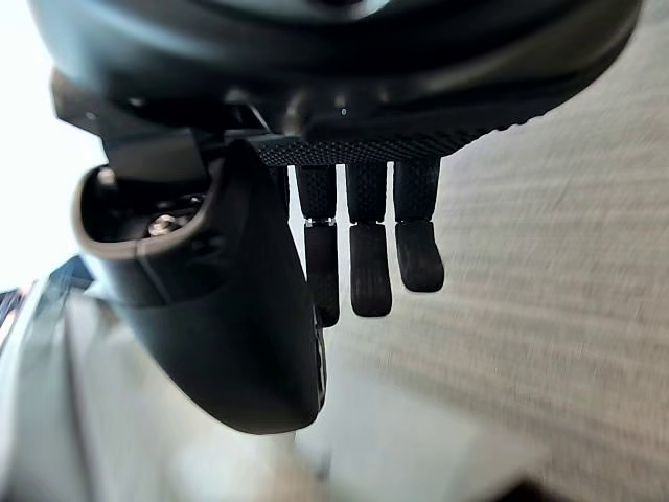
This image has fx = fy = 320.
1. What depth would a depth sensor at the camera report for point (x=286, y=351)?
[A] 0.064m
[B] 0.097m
A
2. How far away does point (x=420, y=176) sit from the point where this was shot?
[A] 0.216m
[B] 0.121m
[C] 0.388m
B
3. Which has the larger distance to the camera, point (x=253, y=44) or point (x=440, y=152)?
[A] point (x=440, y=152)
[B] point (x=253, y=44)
A
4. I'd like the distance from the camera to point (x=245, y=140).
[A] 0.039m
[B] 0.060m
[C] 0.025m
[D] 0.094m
B
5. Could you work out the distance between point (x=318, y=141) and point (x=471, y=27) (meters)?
0.031m
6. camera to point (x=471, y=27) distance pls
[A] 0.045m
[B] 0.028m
A
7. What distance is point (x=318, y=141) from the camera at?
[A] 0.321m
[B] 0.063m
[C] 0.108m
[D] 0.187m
B
